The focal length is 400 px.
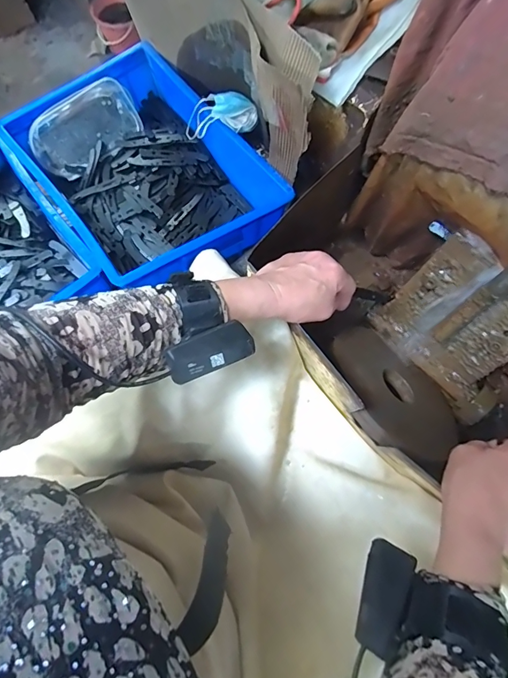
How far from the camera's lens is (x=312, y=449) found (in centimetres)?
51.3

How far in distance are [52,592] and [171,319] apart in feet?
0.646

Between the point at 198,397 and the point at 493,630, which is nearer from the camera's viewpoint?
the point at 493,630

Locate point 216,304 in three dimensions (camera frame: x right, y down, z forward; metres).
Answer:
(-0.034, -0.032, 0.357)

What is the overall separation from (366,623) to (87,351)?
0.291 metres

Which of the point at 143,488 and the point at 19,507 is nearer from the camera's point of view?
the point at 19,507

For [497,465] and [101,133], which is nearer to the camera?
[497,465]

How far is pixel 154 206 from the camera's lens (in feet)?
2.226

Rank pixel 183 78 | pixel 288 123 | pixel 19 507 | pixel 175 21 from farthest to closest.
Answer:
pixel 183 78, pixel 175 21, pixel 288 123, pixel 19 507

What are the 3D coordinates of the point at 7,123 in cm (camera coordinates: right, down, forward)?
(-42.3, -36.9, 64.2)

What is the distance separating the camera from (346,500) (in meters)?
0.462

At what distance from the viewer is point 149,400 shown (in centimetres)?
40.6

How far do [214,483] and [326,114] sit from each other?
50.0 centimetres

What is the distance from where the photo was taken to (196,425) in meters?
0.442

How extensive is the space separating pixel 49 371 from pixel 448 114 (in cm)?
43.3

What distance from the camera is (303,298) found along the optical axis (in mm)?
402

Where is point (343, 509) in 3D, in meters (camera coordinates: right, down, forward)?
(0.096, 0.183, 0.459)

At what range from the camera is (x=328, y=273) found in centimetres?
41.6

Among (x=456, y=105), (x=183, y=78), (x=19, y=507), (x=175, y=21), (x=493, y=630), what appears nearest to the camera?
(x=19, y=507)

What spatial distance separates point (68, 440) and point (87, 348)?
0.153 metres

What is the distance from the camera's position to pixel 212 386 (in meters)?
0.434

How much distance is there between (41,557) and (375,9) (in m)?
0.651

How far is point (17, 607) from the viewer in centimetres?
18.4
